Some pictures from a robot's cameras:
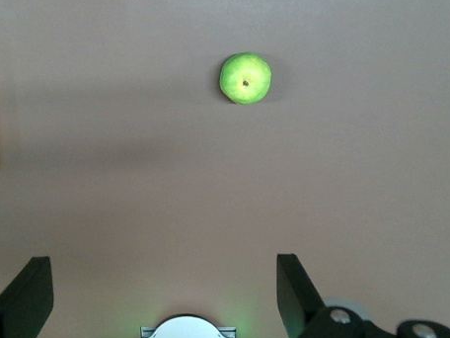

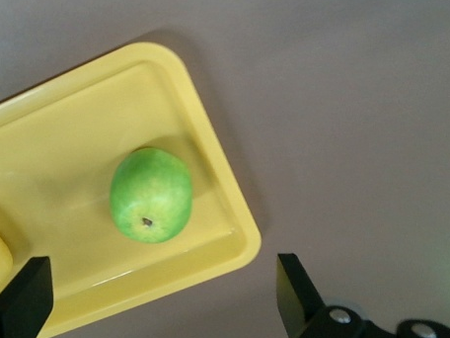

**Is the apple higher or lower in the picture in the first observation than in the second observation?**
higher

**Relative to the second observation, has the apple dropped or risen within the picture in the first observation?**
risen

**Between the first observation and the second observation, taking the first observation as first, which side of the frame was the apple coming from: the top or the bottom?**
the top

